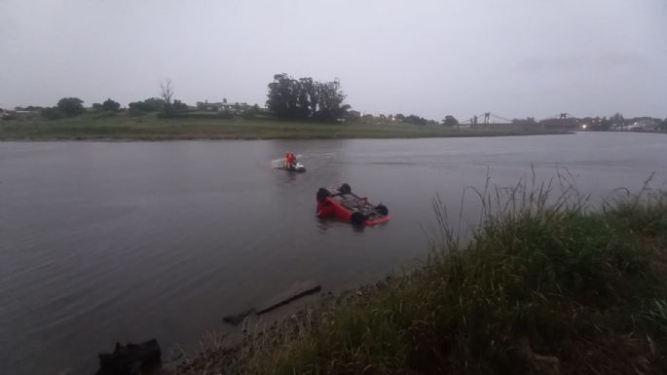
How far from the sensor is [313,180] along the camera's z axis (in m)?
24.0

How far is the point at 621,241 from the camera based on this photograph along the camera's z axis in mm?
4992

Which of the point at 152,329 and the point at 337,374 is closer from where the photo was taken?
the point at 337,374

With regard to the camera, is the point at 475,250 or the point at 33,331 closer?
the point at 475,250

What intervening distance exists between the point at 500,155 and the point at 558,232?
42701 millimetres

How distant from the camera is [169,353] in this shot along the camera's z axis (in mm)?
6074

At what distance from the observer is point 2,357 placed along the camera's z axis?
19.8 feet

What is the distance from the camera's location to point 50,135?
56.1m

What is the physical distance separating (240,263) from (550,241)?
25.2 feet

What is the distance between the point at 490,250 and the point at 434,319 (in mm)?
1280

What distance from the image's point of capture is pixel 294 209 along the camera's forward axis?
16.0 metres

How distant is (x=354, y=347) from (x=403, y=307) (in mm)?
753

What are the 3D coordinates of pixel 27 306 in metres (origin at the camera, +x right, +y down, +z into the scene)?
(-6.48, 2.52, 7.60)

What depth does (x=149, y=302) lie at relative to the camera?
7805mm

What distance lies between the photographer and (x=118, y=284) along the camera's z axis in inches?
340

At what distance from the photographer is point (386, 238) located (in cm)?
1213

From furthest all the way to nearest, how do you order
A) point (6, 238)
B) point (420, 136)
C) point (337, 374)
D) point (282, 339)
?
point (420, 136) > point (6, 238) > point (282, 339) > point (337, 374)

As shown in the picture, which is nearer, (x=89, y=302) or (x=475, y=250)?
(x=475, y=250)

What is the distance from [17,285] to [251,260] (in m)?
5.47

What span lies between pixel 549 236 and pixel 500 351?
2.12m

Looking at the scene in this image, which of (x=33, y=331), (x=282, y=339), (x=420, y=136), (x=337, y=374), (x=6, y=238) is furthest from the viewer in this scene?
(x=420, y=136)

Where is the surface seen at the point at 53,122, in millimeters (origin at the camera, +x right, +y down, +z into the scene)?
(-54157, -12599, 69188)

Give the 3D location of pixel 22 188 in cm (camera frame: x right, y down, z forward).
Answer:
(-1783, 6, 2056)
